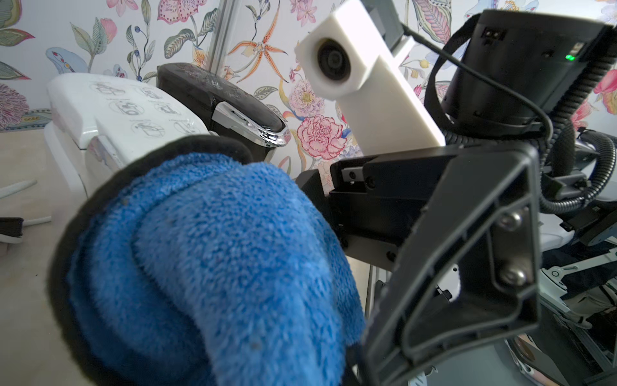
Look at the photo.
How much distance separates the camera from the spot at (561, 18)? Roughly 10.5cm.
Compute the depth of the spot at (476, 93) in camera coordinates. Roughly 13.8cm.
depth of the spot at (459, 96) Roughly 14.8cm.
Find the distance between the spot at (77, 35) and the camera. Roughly 40.7cm.
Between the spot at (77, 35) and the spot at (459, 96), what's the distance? Roughly 63.3cm.
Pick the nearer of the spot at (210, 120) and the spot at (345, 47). The spot at (345, 47).
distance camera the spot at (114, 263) Roughly 5.9cm.
